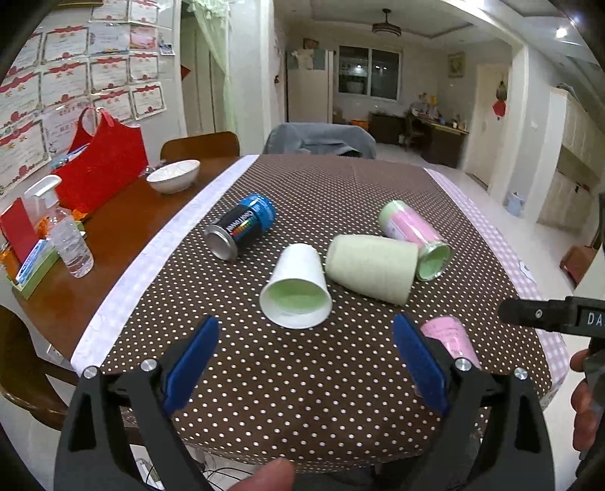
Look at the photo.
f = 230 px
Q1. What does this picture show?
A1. It shows a gripper with two blue-padded fingers facing cups and cans lying on a polka-dot tablecloth in a home.

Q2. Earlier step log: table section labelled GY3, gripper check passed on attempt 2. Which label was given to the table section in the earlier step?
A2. The table section was labelled GY3.

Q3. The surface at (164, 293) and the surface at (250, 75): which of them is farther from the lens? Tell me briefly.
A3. Probably the surface at (250, 75).

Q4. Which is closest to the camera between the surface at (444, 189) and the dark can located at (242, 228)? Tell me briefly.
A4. Going with the dark can located at (242, 228).

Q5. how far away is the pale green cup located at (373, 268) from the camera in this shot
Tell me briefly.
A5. The pale green cup located at (373, 268) sits about 0.254 m away.

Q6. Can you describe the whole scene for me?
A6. A table covered with a brown cloth with white dots holds several cups and cans lying on their sides, with a two-fingered gripper in the foreground. To the left are a red bag, a white bowl and a clear pump bottle on a wooden surface, beneath a wall covered in certificates. Behind the table, the room opens onto a space with a fridge, a window and a desk.

